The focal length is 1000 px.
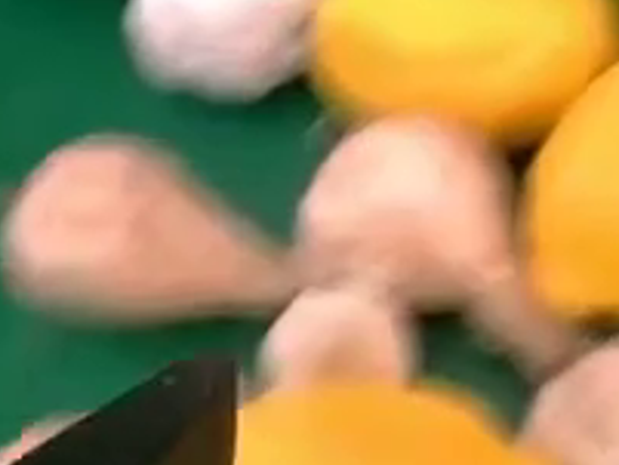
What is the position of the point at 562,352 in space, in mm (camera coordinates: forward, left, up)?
(194, -50, -24)

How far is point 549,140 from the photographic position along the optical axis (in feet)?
0.67

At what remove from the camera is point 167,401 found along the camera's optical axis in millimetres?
94

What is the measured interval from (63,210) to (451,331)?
85mm

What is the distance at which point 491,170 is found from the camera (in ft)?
0.67

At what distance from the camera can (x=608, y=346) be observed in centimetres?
18.9

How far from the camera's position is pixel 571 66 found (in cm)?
20.6

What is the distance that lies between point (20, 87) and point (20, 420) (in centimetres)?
9.7

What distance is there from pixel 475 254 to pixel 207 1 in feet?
0.28

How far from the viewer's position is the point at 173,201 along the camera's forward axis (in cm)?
21.6

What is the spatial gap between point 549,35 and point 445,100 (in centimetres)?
2.6

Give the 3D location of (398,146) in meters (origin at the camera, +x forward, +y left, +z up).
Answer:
(0.202, -0.018, 0.017)

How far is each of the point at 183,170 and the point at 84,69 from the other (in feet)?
0.16

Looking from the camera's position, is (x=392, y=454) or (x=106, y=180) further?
(x=106, y=180)

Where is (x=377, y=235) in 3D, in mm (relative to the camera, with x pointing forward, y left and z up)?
(198, -14, -1)

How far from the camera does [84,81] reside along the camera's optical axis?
272 millimetres

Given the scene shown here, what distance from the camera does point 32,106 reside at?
10.67 inches

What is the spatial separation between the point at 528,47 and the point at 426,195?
0.129 feet

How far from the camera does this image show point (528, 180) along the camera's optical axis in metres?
0.20
